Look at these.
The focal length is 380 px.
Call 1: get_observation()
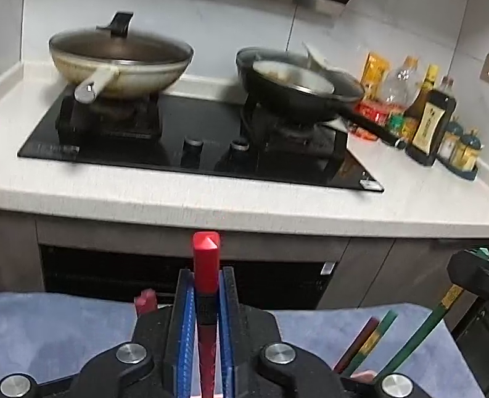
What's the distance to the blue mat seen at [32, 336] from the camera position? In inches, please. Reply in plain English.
Close to 15.1 inches.
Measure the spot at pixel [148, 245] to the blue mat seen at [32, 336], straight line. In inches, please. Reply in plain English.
I'd say 11.3 inches.
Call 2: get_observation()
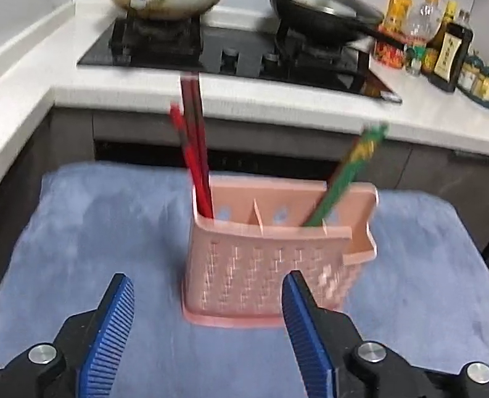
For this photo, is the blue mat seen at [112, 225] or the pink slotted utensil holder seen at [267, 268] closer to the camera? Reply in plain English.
The pink slotted utensil holder is nearer.
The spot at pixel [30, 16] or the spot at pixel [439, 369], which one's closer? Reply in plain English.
The spot at pixel [439, 369] is closest.
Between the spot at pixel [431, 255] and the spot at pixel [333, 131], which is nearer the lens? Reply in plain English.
Looks like the spot at pixel [431, 255].
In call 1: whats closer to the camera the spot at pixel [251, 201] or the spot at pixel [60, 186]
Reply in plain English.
The spot at pixel [60, 186].
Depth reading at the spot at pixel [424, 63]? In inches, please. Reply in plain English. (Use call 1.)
The camera is 46.7 inches from the spot at pixel [424, 63].
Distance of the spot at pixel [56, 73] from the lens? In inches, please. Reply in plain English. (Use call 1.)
The depth is 38.0 inches.
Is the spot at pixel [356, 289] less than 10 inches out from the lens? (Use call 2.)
Nope.
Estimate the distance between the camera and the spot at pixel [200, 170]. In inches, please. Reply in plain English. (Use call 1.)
27.6 inches.
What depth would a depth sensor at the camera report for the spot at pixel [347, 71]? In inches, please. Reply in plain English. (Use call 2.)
36.1 inches or so.
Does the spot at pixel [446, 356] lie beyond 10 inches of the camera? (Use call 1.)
Yep.
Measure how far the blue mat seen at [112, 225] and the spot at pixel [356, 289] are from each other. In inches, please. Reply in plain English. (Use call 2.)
Roughly 12.7 inches.
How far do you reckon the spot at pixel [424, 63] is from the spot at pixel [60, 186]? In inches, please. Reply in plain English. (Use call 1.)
That's roughly 48.0 inches.
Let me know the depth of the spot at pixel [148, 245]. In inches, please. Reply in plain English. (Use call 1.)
Maybe 25.4 inches.
